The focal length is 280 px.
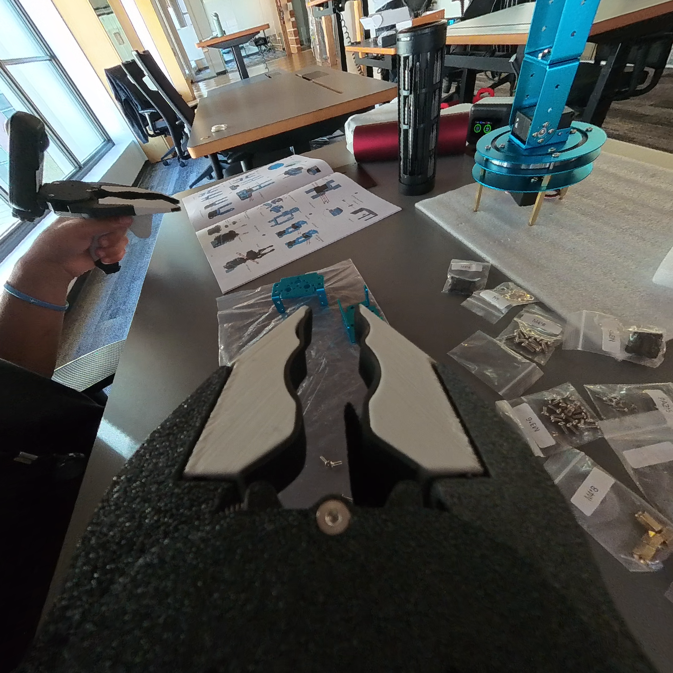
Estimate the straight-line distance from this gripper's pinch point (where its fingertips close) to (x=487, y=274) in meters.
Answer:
0.221

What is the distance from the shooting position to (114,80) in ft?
9.997

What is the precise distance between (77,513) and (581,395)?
1.268ft

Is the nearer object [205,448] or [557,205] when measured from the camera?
[205,448]

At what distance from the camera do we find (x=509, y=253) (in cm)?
31.1

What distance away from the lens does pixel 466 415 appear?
0.248 feet

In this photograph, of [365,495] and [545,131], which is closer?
[365,495]

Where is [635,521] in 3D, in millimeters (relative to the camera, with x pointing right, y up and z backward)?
(163, -101, -154)

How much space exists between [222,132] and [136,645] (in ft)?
4.155

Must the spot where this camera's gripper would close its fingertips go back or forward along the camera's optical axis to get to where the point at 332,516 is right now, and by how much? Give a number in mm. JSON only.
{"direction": "back", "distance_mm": 98}

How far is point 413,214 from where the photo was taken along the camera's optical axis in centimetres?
40.9

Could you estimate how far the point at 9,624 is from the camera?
6.83 inches

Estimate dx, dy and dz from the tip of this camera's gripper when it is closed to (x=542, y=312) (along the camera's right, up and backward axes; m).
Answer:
(0.188, 0.007, -0.103)

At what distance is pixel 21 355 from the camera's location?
1.360 ft

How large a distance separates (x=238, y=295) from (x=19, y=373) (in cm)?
21.6

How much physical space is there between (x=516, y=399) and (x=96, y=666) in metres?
0.238

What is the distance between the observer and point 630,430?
18.1cm

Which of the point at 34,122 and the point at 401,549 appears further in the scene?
the point at 34,122

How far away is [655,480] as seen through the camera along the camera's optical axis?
164 mm

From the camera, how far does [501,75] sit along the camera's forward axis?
2.709 m

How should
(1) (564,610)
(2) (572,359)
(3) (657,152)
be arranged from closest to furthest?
(1) (564,610) < (2) (572,359) < (3) (657,152)

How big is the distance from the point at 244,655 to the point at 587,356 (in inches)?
11.01

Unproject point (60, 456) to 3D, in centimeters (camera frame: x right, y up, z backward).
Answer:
(-24.6, -10.7, -25.2)

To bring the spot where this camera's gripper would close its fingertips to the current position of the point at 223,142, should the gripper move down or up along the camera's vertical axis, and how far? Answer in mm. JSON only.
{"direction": "up", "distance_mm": 631}

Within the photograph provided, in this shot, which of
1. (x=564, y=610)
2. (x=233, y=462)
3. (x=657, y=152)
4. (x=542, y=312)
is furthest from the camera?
(x=657, y=152)

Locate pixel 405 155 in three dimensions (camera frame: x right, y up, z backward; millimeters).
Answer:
(101, 266, -415)

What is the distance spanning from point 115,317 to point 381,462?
2126 mm
